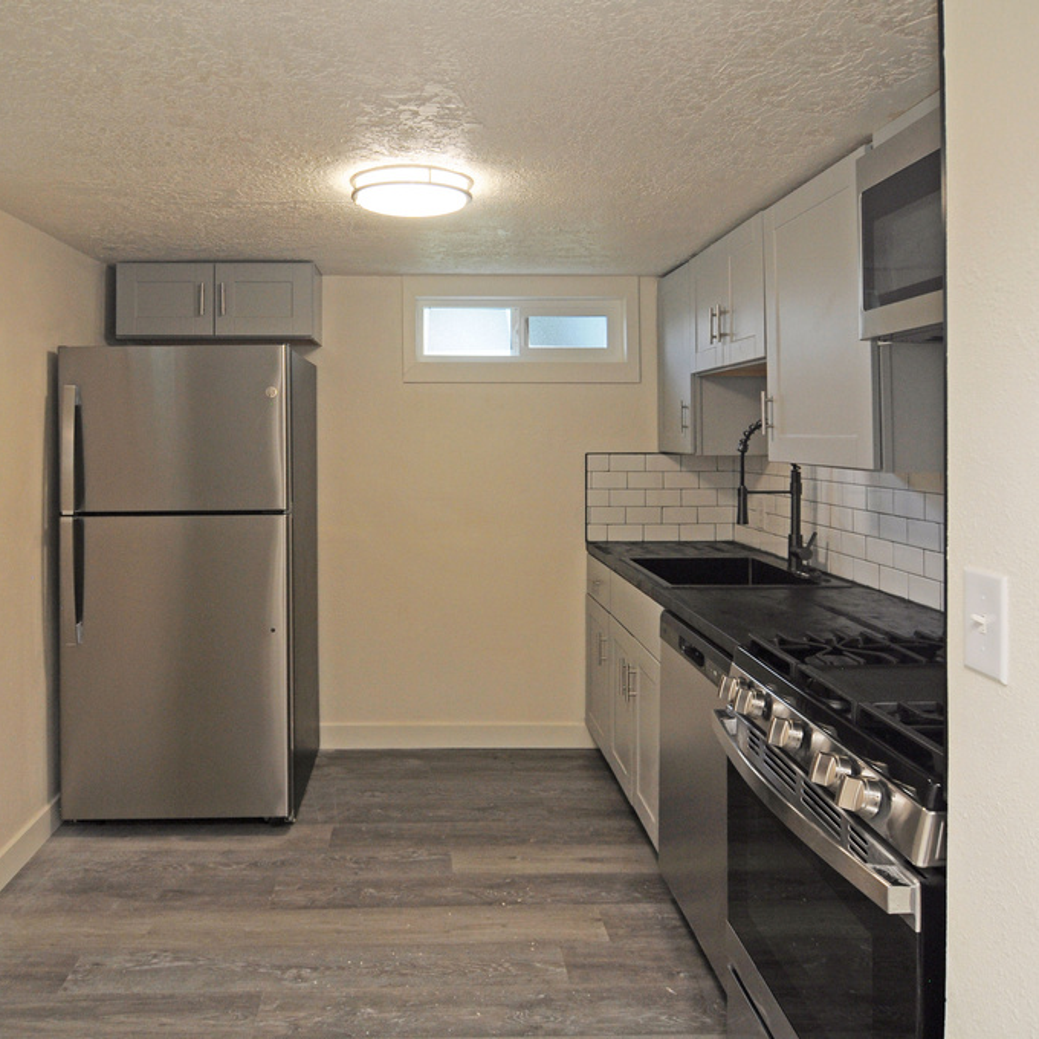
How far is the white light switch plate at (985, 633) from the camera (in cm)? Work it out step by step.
Edge pixels: (985, 571), (985, 677)
Real size ~ 12.2 cm
Size in the image = 677 - 571 = 106 px
Focal length ~ 930 px
Distance from the camera = focal length * real size / size in the image = 930 * 12.2 / 106 = 107.0 cm
